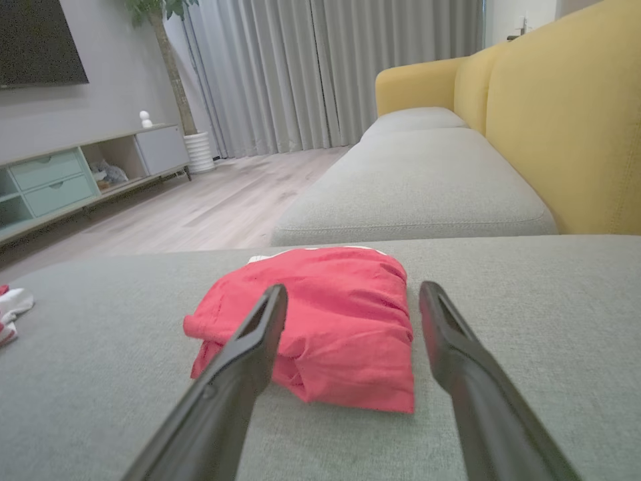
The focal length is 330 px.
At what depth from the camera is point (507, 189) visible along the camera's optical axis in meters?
0.632

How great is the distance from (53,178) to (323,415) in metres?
2.461

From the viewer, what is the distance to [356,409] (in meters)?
0.202

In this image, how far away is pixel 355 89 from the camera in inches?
139.07

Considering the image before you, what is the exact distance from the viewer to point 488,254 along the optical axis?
36.6 cm

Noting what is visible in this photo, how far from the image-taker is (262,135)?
13.043 ft

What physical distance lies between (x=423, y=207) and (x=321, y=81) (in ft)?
11.113

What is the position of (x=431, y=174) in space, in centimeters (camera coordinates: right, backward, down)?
(25.2, -74.4, -15.1)

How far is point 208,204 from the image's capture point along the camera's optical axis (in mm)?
2326

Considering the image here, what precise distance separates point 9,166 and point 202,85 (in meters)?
2.524

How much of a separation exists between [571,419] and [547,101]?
0.779 meters

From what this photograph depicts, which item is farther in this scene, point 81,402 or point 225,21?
point 225,21

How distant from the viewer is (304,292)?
0.251 meters

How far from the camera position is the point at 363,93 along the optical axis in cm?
352.7

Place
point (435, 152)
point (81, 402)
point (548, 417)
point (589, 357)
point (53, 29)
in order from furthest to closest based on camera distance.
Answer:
point (53, 29) → point (435, 152) → point (81, 402) → point (589, 357) → point (548, 417)

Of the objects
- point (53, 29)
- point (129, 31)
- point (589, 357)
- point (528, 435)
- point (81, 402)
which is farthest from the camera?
point (129, 31)

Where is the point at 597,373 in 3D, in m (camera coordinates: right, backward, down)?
(0.183, -0.193, 0.087)

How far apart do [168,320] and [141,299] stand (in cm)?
7.6

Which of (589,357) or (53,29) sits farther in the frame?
(53,29)

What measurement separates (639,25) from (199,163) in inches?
135.22

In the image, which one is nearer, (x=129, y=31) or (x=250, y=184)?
(x=250, y=184)

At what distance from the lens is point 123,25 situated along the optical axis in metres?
3.019

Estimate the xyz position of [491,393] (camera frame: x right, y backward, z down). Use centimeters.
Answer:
(3.5, -6.3, 3.2)
